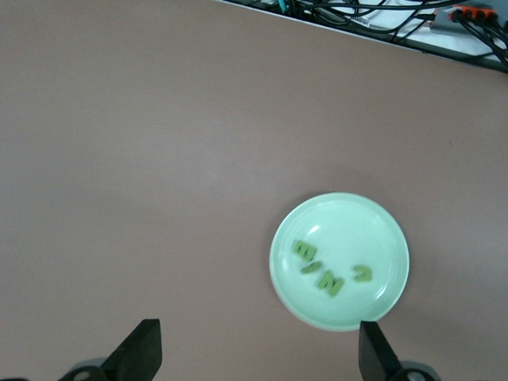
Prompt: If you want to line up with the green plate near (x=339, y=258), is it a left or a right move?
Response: right

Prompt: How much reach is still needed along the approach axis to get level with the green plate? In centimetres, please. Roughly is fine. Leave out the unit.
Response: 34

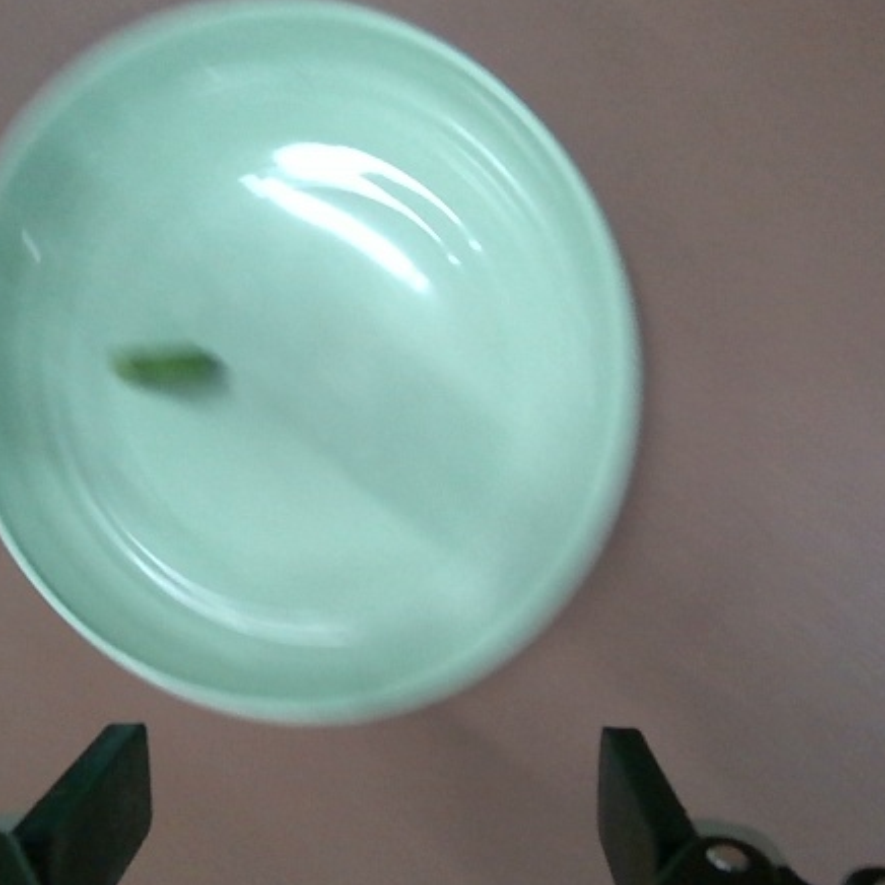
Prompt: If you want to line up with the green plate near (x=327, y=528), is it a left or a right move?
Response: left

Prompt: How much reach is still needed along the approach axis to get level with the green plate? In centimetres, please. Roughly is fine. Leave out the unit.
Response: 9

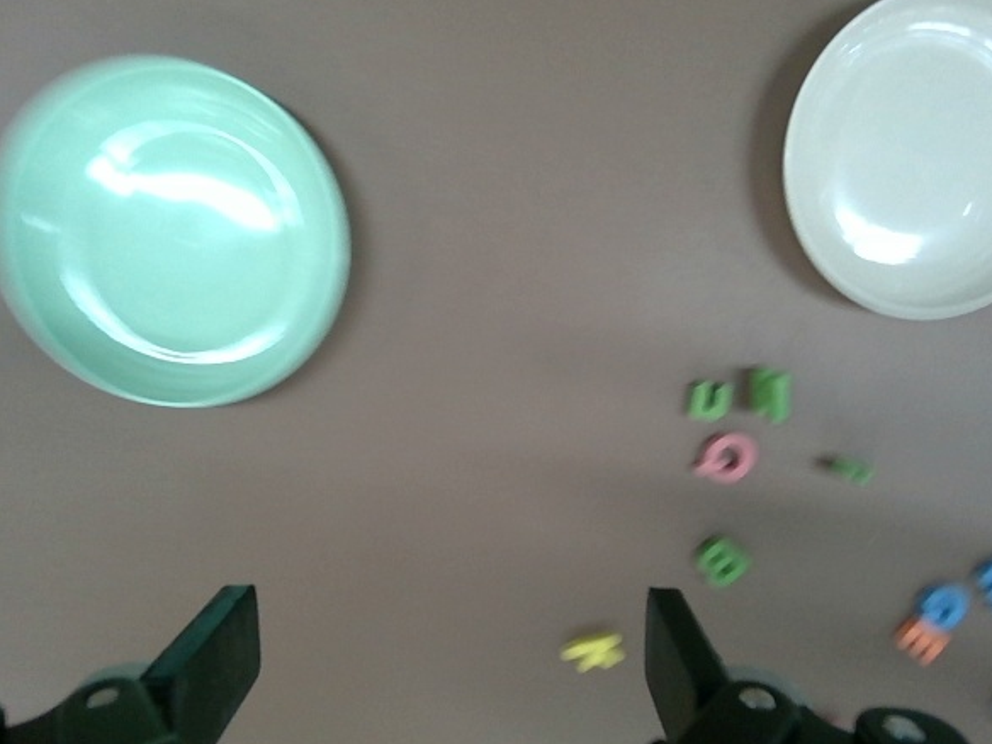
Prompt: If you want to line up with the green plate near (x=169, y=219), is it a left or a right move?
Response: left

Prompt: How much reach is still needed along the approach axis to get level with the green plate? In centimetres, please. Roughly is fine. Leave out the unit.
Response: 25

